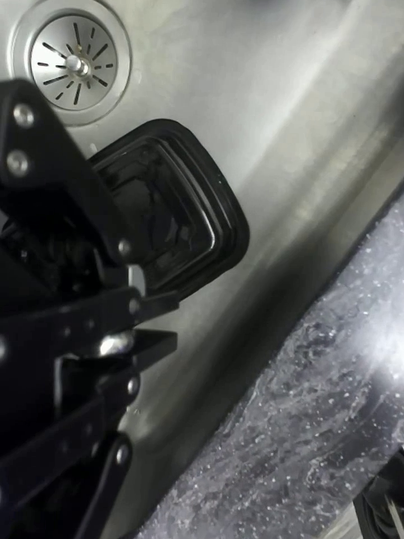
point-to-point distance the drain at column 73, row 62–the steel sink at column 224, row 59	14.4 cm.
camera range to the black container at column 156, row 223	35.7 cm.
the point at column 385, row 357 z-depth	22.8 cm.
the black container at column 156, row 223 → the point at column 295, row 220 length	12.5 cm.
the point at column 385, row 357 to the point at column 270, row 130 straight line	22.2 cm.
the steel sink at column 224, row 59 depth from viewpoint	35.9 cm.
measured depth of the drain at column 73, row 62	38.3 cm.
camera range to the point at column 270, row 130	36.2 cm.
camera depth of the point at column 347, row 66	34.3 cm.
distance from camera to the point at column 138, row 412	42.0 cm.
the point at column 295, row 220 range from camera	36.8 cm.
